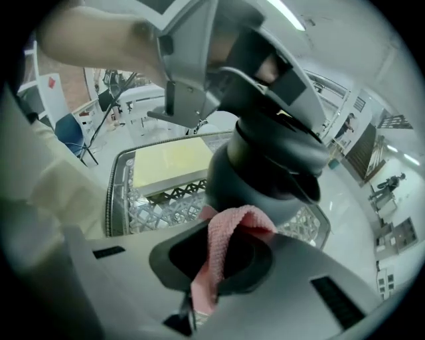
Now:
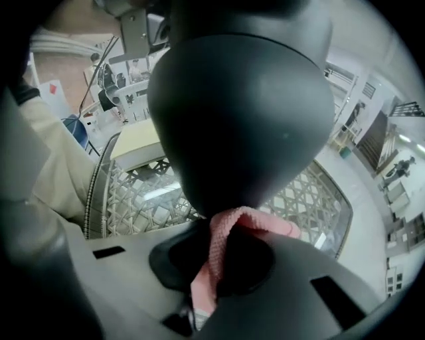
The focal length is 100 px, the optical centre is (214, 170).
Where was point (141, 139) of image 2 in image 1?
[159, 167]
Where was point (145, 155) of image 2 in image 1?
[164, 185]
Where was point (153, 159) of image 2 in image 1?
[170, 187]
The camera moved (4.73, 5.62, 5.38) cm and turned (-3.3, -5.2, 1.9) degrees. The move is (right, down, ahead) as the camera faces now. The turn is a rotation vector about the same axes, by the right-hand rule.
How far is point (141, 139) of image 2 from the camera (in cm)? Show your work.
Match in image 1: (159, 167)
Lens distortion: too large to triangulate
Depth by eye ≈ 18.3 cm
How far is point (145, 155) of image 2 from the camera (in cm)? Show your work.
Match in image 1: (164, 185)
Lens distortion: too large to triangulate
Depth by eye ≈ 18.4 cm
